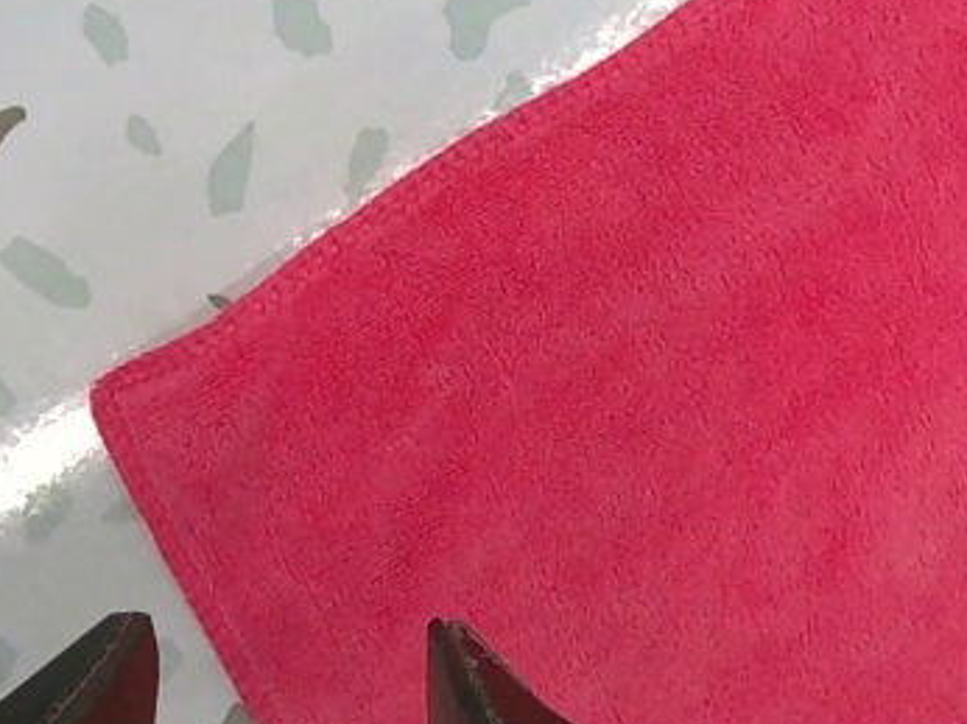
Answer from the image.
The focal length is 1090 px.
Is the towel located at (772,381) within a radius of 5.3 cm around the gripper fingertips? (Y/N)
N
